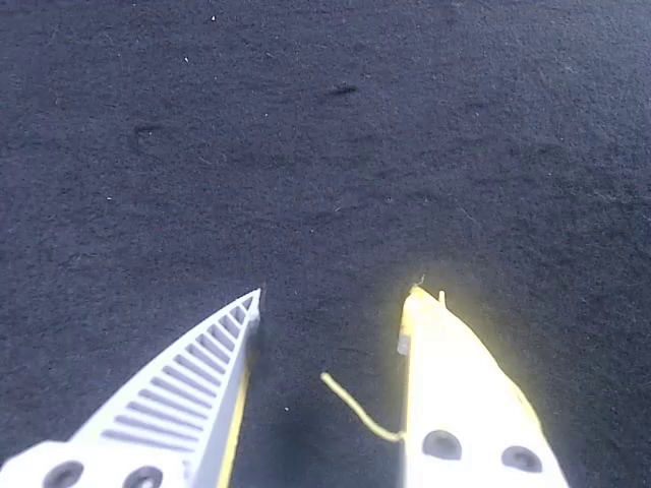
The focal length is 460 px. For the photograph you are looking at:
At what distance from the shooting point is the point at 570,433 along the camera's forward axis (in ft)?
0.604

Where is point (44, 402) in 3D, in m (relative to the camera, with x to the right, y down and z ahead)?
(-0.091, 0.055, 0.158)

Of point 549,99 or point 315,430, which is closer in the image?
point 315,430

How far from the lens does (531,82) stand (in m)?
0.267

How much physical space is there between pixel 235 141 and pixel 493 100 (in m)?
0.145

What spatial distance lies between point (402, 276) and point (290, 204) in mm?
58

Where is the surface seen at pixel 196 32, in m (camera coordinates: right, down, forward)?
(-0.060, -0.107, 0.239)

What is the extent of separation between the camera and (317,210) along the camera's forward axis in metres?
0.207

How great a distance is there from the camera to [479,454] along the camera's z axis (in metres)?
0.076

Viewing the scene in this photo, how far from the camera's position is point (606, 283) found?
21.7 centimetres

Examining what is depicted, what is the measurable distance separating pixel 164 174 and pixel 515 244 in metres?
0.163

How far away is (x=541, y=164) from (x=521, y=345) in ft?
0.328

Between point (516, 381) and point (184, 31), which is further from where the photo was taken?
point (184, 31)

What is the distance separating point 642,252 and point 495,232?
7.7 centimetres

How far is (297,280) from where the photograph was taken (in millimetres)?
191

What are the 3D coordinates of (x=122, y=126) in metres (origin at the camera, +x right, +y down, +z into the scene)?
(-0.085, -0.051, 0.208)

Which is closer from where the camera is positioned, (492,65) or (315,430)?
(315,430)

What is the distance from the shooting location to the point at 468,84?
0.257 m

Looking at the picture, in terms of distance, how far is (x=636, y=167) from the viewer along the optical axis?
0.829 feet

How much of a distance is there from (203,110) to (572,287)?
0.189 m

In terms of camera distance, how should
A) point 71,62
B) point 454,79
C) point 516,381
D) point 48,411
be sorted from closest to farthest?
point 48,411
point 516,381
point 71,62
point 454,79

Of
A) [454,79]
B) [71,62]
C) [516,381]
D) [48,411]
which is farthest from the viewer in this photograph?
[454,79]

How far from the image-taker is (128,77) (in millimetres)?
220
